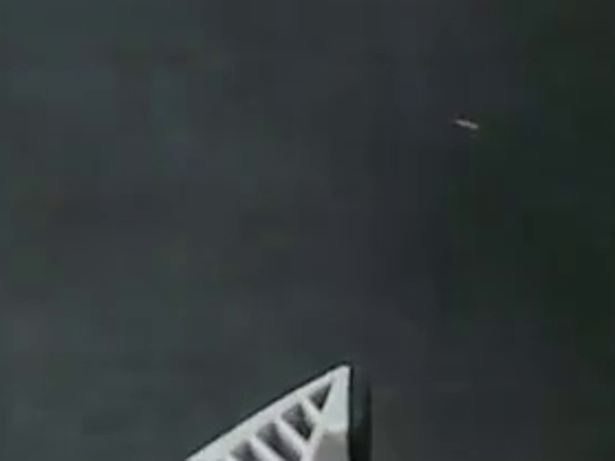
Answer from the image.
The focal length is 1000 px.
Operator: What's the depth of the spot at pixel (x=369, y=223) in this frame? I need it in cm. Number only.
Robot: 18.7
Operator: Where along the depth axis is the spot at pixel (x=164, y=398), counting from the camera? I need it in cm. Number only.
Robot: 18.7
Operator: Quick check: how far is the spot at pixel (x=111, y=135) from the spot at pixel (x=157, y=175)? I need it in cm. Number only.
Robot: 1.2
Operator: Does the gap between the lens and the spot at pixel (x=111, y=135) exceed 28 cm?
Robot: no
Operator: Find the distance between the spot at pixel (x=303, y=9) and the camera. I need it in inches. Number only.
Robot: 7.7
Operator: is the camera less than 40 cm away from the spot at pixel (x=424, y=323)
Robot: yes
